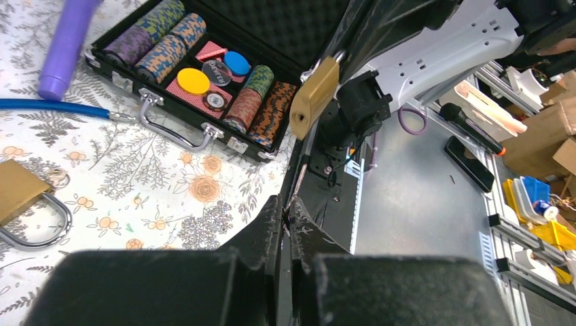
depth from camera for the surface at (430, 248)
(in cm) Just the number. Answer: 57.1
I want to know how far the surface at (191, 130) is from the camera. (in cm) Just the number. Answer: 44.8
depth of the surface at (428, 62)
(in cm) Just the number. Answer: 42.9
